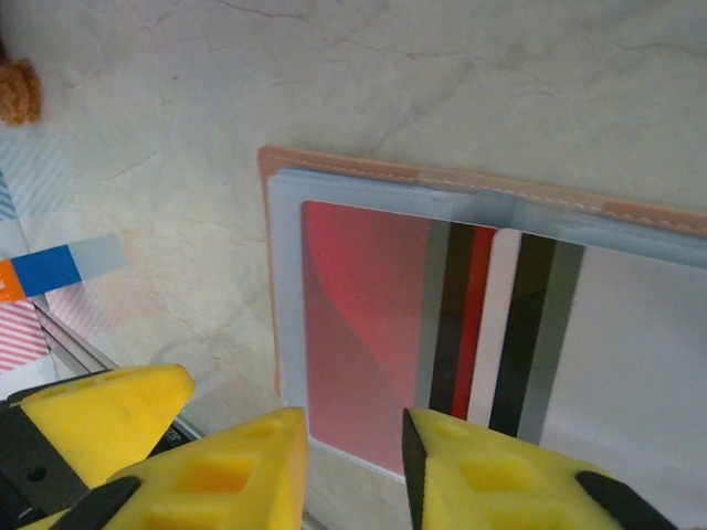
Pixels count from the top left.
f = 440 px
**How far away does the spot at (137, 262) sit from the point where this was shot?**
Somewhere near 25.9 cm.

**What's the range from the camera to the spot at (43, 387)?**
18.6 cm, roughly.

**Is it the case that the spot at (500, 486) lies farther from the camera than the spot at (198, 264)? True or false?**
False

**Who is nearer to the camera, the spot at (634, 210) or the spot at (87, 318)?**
the spot at (634, 210)

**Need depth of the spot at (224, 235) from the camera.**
Estimated at 18.7 cm.

